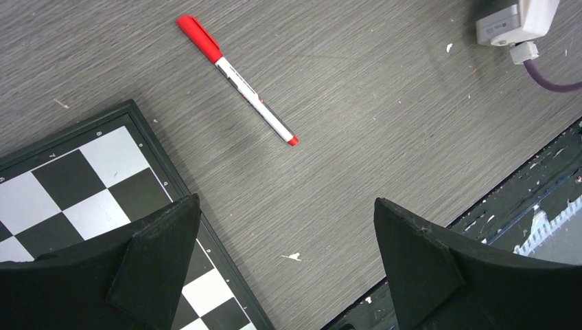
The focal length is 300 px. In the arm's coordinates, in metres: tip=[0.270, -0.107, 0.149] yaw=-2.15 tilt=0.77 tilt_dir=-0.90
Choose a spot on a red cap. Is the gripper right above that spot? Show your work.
Red cap: pixel (187, 22)
Where the gripper would land: (246, 164)
Error right in the image ≈ -0.046 m
Error up in the image ≈ 0.118 m
Image right, in the arm's axes = (cos(yaw), sin(yaw)) = (cos(-2.15), sin(-2.15)) = (-0.547, -0.837)
Image up, in the arm's axes = (-sin(yaw), cos(yaw)) = (0.837, -0.547)
Move = error right × image right + error up × image up = -0.046 × (-0.547, -0.837) + 0.118 × (0.837, -0.547) = (0.124, -0.026) m
Goal = tip + move = (0.270, -0.107) + (0.124, -0.026) = (0.394, -0.133) m
Length of the move = √(0.124² + (-0.026)²) = 0.127 m
Lined up (within 0.02 m)? 0.127 ≥ 0.02, so no
